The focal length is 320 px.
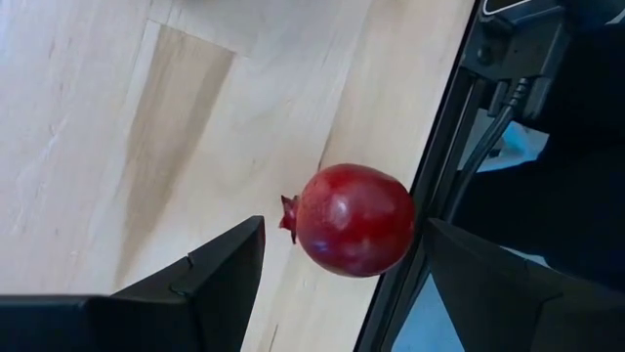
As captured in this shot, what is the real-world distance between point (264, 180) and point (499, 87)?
116mm

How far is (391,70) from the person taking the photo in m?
0.154

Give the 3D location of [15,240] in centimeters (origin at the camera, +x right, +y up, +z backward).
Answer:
(-12.4, -2.5, -13.0)

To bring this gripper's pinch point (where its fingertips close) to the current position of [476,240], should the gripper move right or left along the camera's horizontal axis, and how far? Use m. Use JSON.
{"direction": "right", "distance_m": 0.033}

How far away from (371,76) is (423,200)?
7.1 cm

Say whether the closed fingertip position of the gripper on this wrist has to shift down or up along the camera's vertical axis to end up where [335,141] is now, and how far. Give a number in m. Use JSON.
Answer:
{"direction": "up", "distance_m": 0.037}

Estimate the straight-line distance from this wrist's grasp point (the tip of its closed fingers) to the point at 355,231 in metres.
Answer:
0.005

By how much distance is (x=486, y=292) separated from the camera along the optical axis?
0.071 meters

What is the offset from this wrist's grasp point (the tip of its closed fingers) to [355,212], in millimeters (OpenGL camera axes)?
(5, 7, -2)

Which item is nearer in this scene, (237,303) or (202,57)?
(237,303)

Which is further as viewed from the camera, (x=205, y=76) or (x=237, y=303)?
(x=205, y=76)

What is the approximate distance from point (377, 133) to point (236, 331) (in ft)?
0.366

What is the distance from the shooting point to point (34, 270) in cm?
13.3

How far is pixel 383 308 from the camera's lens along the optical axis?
17.7cm

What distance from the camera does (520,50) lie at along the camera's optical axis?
0.135 metres

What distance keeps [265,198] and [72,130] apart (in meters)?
0.084

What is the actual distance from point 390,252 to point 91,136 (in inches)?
5.08

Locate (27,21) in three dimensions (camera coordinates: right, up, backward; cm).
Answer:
(-10.9, 6.0, -11.9)

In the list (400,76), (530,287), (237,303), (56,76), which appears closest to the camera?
(530,287)

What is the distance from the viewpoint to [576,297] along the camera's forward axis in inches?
2.19

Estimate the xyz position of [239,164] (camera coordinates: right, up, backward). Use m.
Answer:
(-0.034, 0.006, -0.145)

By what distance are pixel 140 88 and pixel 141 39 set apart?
0.020 m

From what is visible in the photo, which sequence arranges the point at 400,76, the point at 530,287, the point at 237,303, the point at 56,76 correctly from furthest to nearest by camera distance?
the point at 400,76
the point at 56,76
the point at 237,303
the point at 530,287

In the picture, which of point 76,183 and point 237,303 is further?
point 76,183

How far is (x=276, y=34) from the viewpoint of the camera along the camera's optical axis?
5.51 inches

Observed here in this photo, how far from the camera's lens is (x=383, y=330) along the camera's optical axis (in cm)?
18.0

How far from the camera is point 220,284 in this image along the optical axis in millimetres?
69
